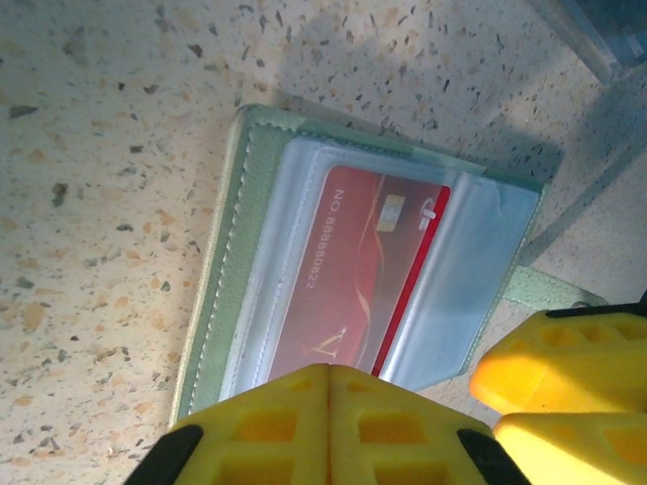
**So which is further, pixel (119, 452) or pixel (495, 271)?**
pixel (495, 271)

**What depth would a depth sensor at the camera report for pixel (531, 101)? Report lengths in cm.**
15.0 cm

**between pixel (467, 129) and pixel (236, 225) which is further from camera**
pixel (467, 129)

**What's the depth of pixel (8, 329) in this frame? Report lengths in cm.**
7.2 cm

**How far is pixel (8, 329) from pixel (236, 225)? Report lengths in cm.**
4.6 cm

**How far off is pixel (531, 101) from pixel (467, 129)? Report lengths in cm.**
3.9 cm

**distance camera pixel (47, 296)
Report lengths in cm.**
7.4 cm

